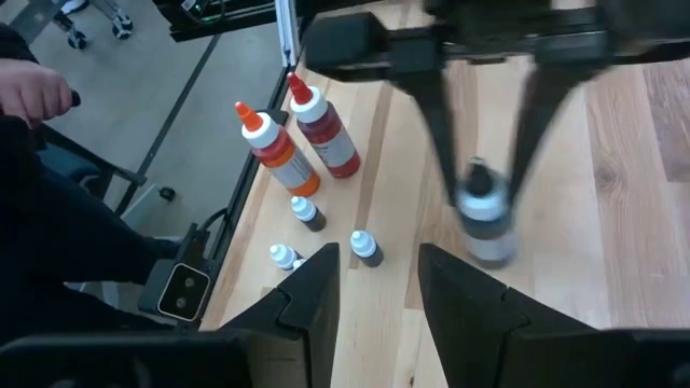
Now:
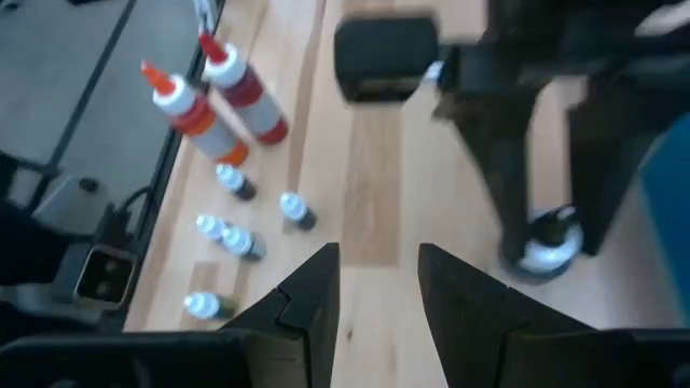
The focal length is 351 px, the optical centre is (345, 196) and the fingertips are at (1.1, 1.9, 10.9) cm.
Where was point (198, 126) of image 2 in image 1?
[279, 159]
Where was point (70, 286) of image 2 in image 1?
[155, 298]
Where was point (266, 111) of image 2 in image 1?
[342, 147]
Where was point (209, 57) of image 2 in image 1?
[293, 96]
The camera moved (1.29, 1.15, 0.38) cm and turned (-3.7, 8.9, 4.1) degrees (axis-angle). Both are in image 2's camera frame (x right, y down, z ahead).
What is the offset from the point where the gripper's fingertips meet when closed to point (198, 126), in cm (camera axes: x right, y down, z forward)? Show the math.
In image 1: (279, 159)
Lens distortion: small
With the camera's turn undone = (279, 159) rotated by (3.7, -8.9, -4.1) degrees = (216, 141)
Shift in x = 216 − 198 = 18 px
Pixels from centre = 216 − 345 = -129 px
Depth = (focal length × move right − pixels from centre × move ahead) / shift = (351 × 1.29 − (-129) × 0.38) / 18 = (452.79 − (-49.02)) / 18 = 501.81 / 18 = 27.9 cm
Right of the camera = (x − centre x) × depth / focal length = (198 − 345) × 27.9 / 351 = -11.7 cm
Down from the camera = (y − centre y) × depth / focal length = (126 − 196) × 27.9 / 351 = -5.6 cm
Offset = (right, down, depth) − fingertips = (-11.7, -5.6, 27.9) − (1.1, 1.9, 10.9) = (-12.8, -7.5, 17.0) cm
Between the fingers? no
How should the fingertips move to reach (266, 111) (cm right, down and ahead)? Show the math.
In image 1: (342, 147)
Lens distortion: small
With the camera's turn undone = (342, 147) rotated by (3.7, -8.9, -4.1) degrees = (282, 125)
Shift in x = 282 − 266 = 16 px
Pixels from centre = 282 − 345 = -63 px
Depth = (focal length × move right − pixels from centre × move ahead) / shift = (351 × 1.29 − (-63) × 0.38) / 16 = (452.79 − (-23.94)) / 16 = 476.73 / 16 = 29.8 cm
Right of the camera = (x − centre x) × depth / focal length = (266 − 345) × 29.8 / 351 = -6.7 cm
Down from the camera = (y − centre y) × depth / focal length = (111 − 196) × 29.8 / 351 = -7.2 cm
Offset = (right, down, depth) − fingertips = (-6.7, -7.2, 29.8) − (1.1, 1.9, 10.9) = (-7.8, -9.1, 18.9) cm
Between the fingers? no
